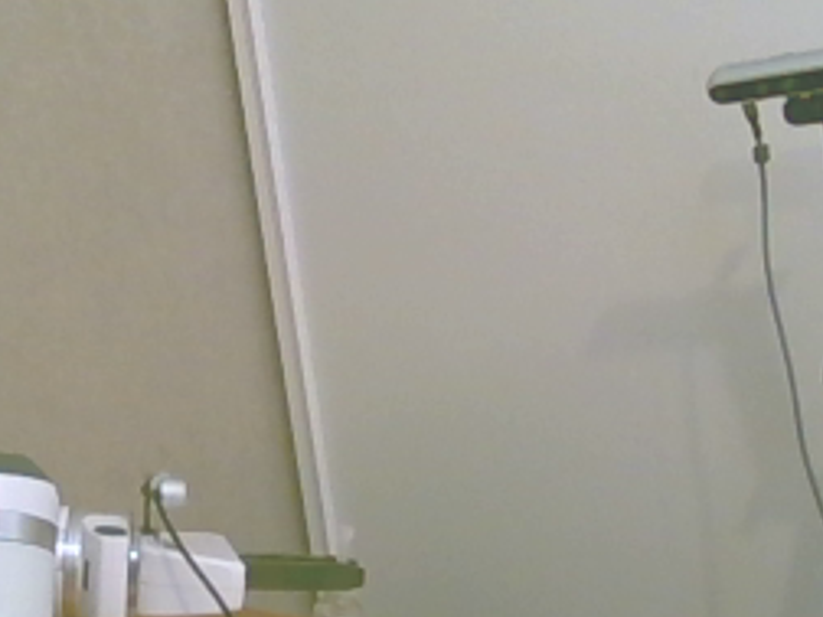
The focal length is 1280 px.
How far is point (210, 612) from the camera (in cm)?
89.5
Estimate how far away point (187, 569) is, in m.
0.892
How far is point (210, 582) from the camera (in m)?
0.894
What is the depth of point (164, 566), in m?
0.892
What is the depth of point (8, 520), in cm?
83.9
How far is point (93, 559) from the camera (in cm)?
92.1
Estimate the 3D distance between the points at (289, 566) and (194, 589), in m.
0.107
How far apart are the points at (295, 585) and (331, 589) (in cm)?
3.0
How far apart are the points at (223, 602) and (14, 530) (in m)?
0.152
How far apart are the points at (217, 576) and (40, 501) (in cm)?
13.1
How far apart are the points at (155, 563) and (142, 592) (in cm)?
2.3
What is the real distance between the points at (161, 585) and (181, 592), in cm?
1.4
